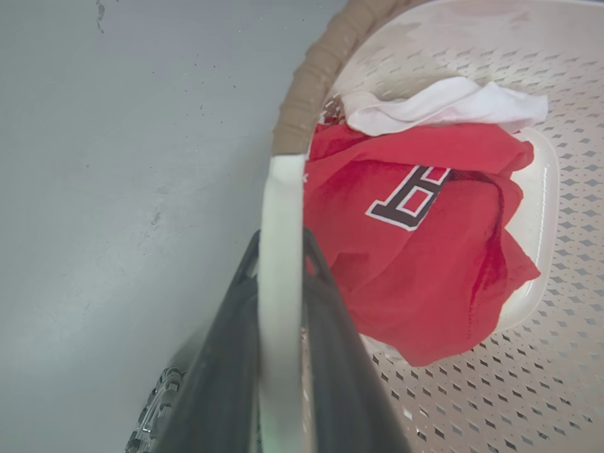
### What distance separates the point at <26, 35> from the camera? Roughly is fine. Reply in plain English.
In camera coordinates, the point at <26, 35> has a depth of 39 centimetres.

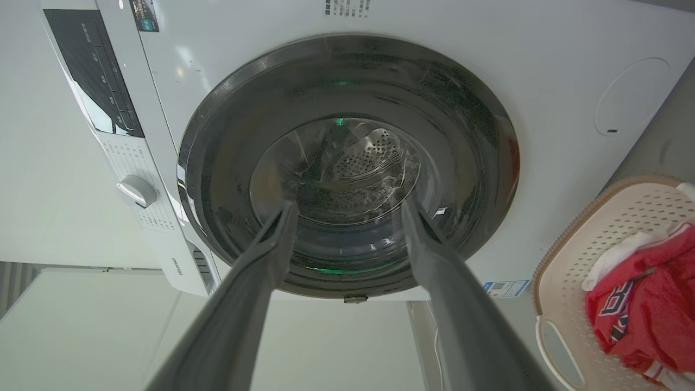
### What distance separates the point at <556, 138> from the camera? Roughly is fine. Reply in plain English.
In camera coordinates, the point at <556, 138> has a depth of 40 centimetres.

